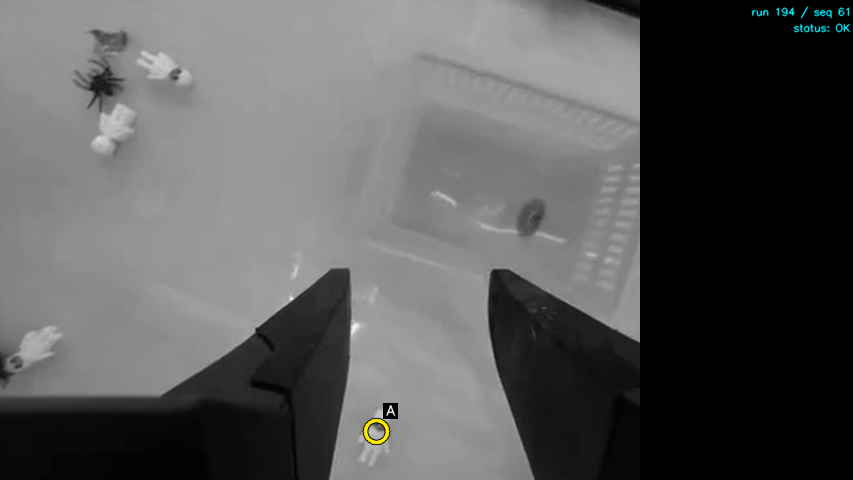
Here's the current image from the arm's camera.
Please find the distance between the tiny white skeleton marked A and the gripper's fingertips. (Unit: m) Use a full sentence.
The separation between the fingertips and the tiny white skeleton marked A measures 0.238 metres.
